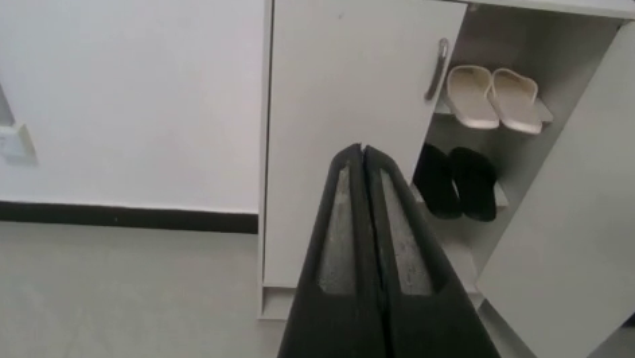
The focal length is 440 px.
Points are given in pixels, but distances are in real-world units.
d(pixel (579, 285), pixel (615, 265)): 9.5 cm
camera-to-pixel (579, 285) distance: 84.0 cm
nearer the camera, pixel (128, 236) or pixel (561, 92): pixel (561, 92)
